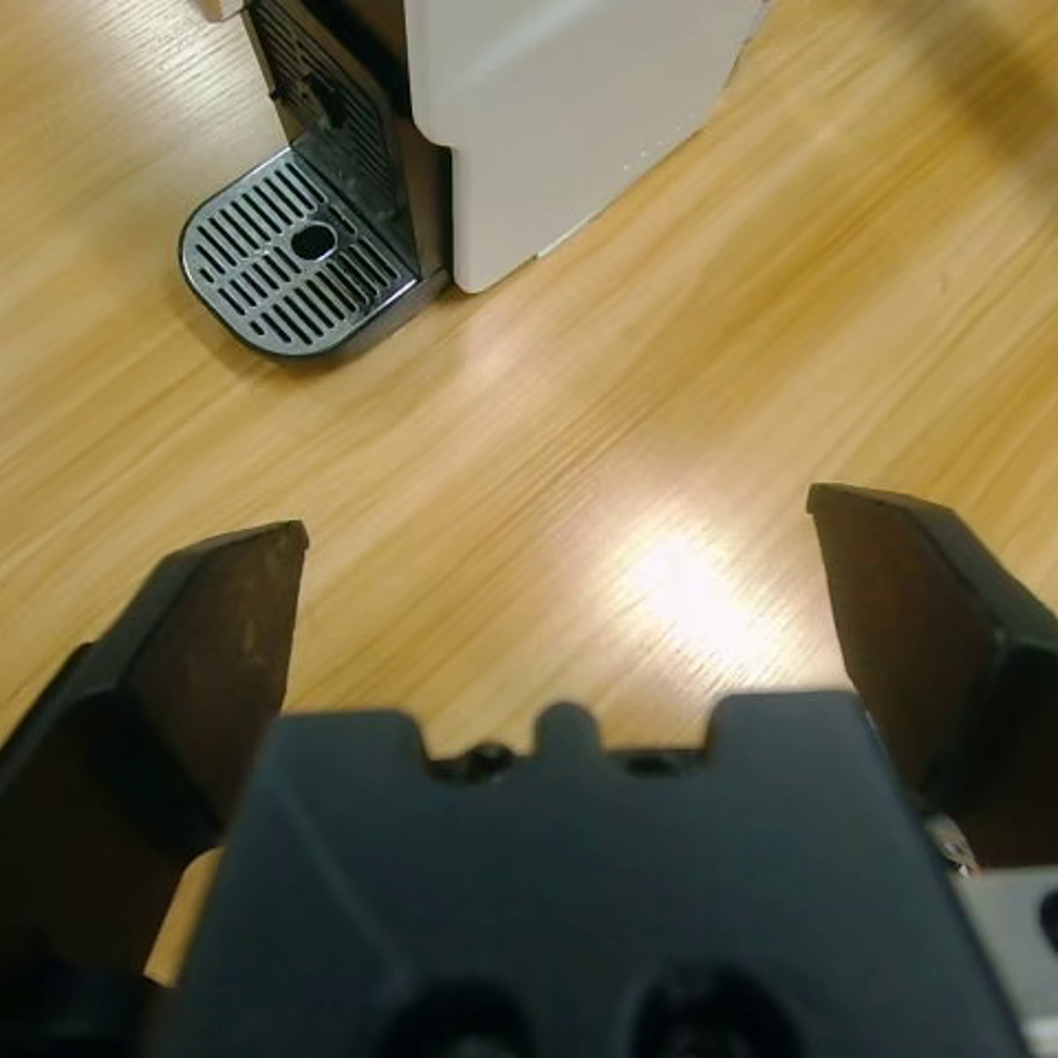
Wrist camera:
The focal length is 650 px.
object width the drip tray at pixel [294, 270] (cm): 8.4
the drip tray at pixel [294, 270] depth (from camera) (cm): 27.7
